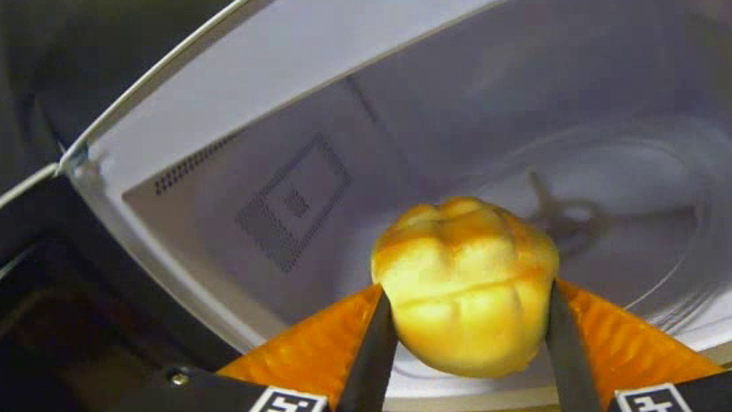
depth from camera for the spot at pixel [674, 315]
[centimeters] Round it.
about 15 cm
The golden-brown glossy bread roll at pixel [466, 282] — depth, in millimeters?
about 126 mm
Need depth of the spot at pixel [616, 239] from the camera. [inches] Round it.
about 8 in
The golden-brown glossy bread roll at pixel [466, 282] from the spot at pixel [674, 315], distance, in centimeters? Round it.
about 11 cm
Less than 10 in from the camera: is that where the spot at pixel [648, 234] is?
yes
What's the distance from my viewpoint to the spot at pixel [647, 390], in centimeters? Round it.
about 7 cm
